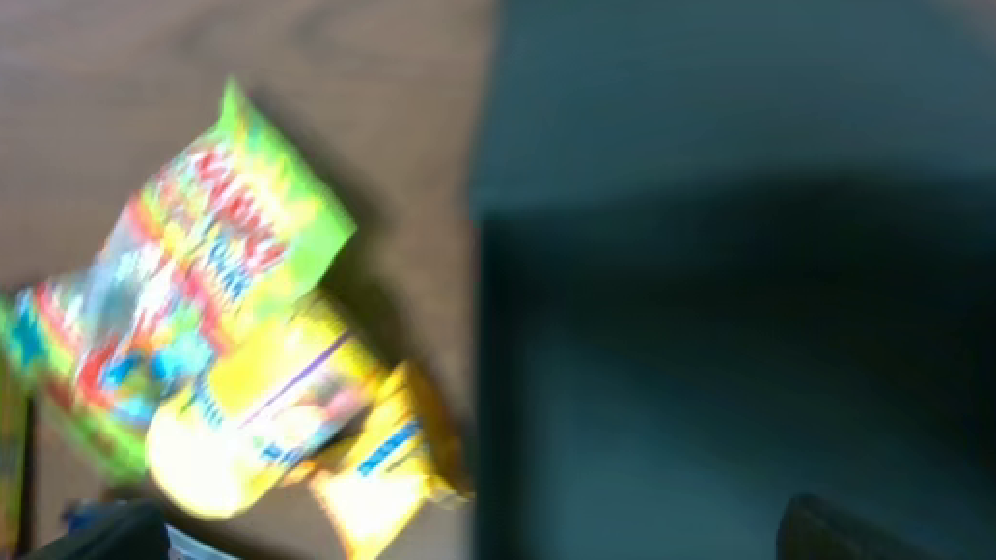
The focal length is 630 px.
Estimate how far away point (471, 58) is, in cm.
34.9
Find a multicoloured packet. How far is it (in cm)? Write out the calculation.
Location: (261, 410)
Endpoints: (164, 488), (354, 334)
Apparent span = √((354 - 164)² + (488 - 334)²) = 245 px
Real span ≈ 9.9 cm
Distance from the camera = focal length · real span / apparent span = 630 · 9.9 / 245 = 25.5 cm
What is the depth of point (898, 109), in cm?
22.7
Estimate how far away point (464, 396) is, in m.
0.289
